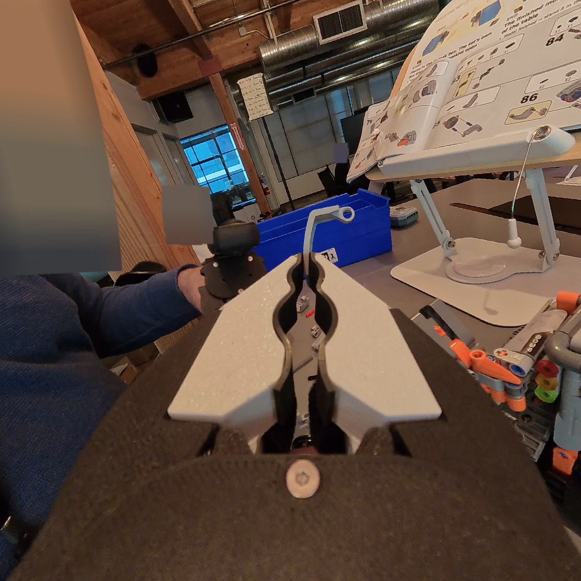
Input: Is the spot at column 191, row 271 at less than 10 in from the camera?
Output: no
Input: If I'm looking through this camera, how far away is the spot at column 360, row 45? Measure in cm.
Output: 431.6 cm
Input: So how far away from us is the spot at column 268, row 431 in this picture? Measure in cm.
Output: 26.3 cm
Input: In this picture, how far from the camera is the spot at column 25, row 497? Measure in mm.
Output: 209 mm
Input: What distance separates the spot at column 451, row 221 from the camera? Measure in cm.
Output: 57.9 cm
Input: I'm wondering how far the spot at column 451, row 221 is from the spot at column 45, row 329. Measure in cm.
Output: 66.6 cm
